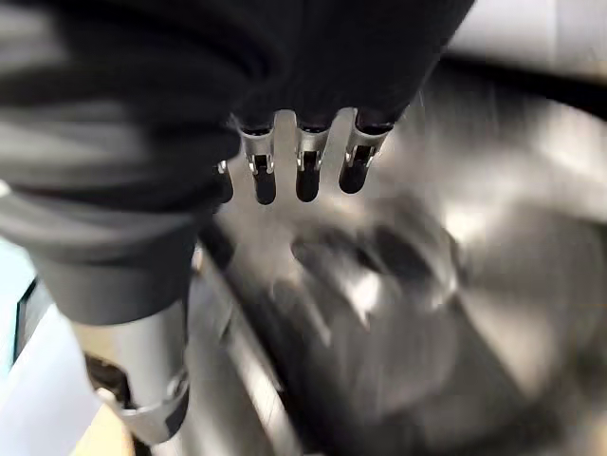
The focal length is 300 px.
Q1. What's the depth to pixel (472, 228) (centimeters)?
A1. around 16.6 cm

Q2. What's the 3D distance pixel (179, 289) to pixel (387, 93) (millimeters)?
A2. around 73 mm

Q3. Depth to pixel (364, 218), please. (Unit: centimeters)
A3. around 20.1 cm

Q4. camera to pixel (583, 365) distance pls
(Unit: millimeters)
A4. around 126 mm

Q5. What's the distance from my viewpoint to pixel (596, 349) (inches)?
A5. around 5.0 in

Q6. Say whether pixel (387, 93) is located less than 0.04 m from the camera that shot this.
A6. no

